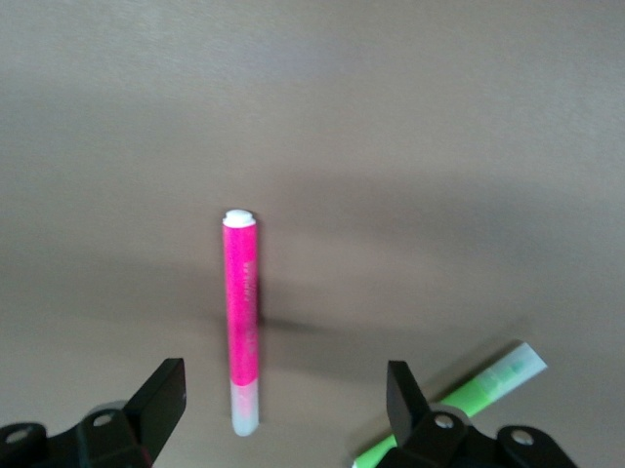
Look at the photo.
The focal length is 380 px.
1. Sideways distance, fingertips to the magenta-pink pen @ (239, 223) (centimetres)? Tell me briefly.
I'd say 2.5 cm left.
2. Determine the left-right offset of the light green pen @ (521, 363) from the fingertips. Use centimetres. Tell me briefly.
Approximately 12.5 cm right.
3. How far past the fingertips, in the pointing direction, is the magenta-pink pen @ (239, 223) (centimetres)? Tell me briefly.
2.3 cm from the fingertips.
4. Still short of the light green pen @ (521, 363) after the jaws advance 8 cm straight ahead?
no
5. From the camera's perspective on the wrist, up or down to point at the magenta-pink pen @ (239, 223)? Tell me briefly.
Go up to aim at the magenta-pink pen @ (239, 223).
